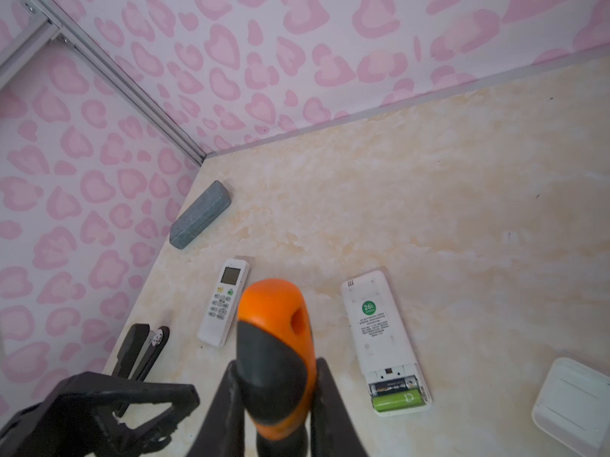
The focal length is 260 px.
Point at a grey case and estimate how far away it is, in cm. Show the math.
Location: (211, 203)
Edges: (170, 243), (225, 188)
Apparent size = √((225 − 170)² + (243 − 188)²) = 78 px
True size ≈ 16.6 cm
Distance from the camera = focal length × true size / apparent size = 260 × 16.6 / 78 = 55.3 cm
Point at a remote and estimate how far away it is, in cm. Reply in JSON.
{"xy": [221, 308], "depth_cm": 40.9}
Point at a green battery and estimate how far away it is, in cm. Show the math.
Location: (399, 400)
Edges: (373, 406), (420, 396)
Apparent size = √((420 − 373)² + (406 − 396)²) = 48 px
True size ≈ 4.3 cm
Distance from the camera = focal length × true size / apparent size = 260 × 4.3 / 48 = 23.3 cm
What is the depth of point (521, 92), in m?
0.319
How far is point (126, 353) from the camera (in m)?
0.429
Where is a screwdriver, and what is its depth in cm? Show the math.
Location: (274, 346)
Edges: (236, 367), (316, 367)
Apparent size = 316 − 236 = 80 px
True size ≈ 2.4 cm
Distance from the camera = focal length × true size / apparent size = 260 × 2.4 / 80 = 7.8 cm
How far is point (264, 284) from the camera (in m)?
0.081
